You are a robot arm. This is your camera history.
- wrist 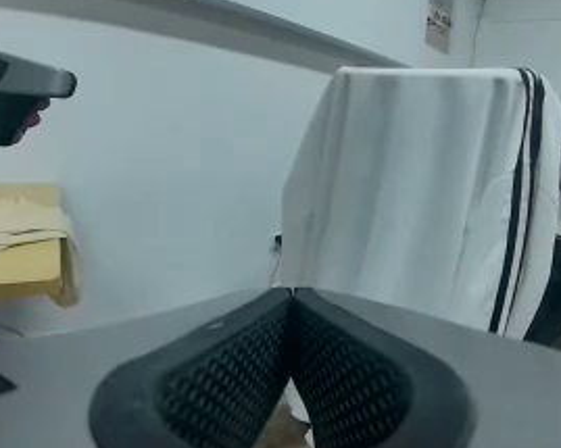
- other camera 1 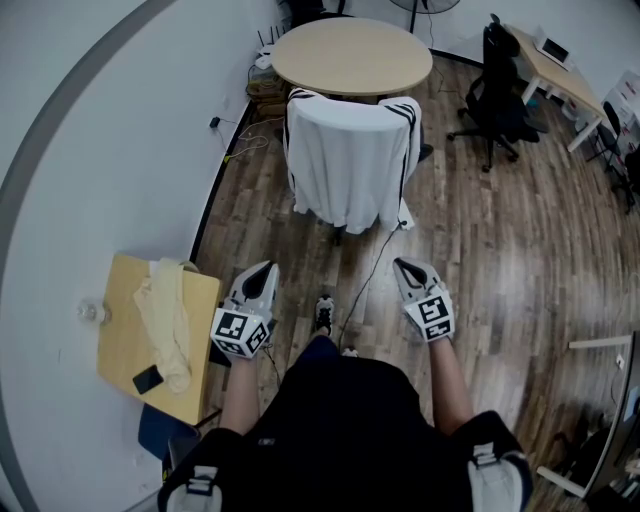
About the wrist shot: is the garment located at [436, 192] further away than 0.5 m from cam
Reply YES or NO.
NO
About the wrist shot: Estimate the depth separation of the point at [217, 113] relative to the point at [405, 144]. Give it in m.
0.98 m
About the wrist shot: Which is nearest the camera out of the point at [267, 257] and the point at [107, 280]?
The point at [107, 280]
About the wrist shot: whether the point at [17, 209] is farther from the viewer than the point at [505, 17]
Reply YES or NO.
NO
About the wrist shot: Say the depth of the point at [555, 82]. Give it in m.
1.78 m
